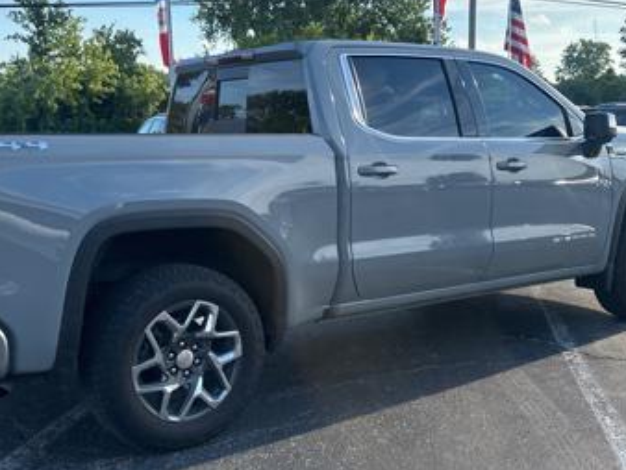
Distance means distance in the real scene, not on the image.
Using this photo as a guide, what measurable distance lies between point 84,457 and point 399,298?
1843mm

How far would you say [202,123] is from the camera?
5463mm

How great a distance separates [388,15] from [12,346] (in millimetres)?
51123

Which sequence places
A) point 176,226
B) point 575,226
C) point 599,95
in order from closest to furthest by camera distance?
point 176,226 → point 575,226 → point 599,95

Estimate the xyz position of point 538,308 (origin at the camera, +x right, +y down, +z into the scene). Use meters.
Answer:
(1.78, 0.58, 6.89)

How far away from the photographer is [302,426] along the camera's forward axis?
445 cm

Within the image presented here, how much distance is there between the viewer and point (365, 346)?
585 cm

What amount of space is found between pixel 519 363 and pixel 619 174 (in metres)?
1.54

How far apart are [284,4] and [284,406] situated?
161ft

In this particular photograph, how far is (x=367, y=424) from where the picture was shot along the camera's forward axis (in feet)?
14.6

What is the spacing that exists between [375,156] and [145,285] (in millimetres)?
1420

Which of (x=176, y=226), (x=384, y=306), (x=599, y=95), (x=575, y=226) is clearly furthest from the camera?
(x=599, y=95)

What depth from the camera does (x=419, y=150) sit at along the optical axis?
4.76 metres

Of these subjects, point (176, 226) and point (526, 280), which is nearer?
point (176, 226)

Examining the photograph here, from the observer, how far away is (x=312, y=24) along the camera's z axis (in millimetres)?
46900

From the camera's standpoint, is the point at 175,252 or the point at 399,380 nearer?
the point at 175,252

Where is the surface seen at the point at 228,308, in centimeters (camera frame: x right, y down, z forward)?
(-40, 35, 415)

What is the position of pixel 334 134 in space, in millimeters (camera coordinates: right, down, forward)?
(111, -523, 4496)

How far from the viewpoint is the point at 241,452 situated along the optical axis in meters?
4.14

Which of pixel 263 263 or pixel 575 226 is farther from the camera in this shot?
pixel 575 226

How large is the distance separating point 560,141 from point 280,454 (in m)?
2.80

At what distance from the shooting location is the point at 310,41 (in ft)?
15.7

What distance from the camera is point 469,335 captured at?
607 cm
